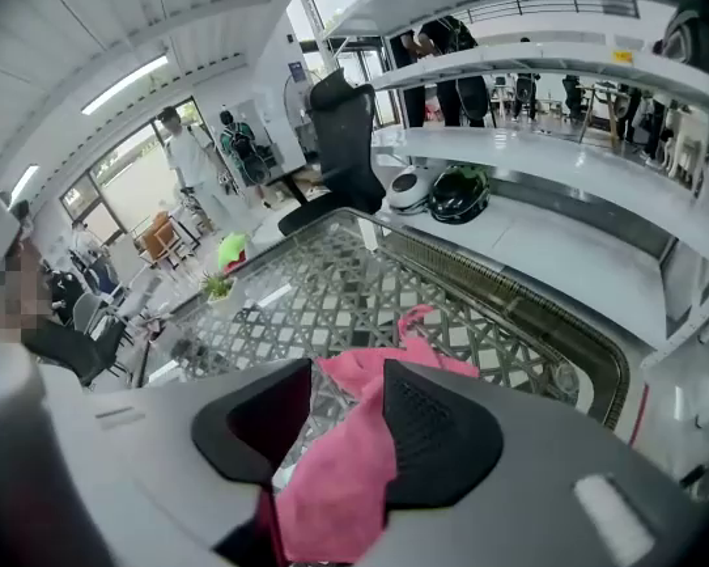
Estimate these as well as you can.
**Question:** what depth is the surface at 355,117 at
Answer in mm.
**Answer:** Roughly 782 mm

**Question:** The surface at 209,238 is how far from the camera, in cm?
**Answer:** Roughly 282.7 cm

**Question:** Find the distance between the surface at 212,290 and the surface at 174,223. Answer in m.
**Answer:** Roughly 3.089 m

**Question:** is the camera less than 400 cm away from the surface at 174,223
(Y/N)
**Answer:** Y

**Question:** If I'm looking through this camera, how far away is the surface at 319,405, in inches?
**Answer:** Roughly 7.9 in

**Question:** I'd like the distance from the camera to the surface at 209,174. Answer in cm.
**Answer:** Roughly 134.5 cm

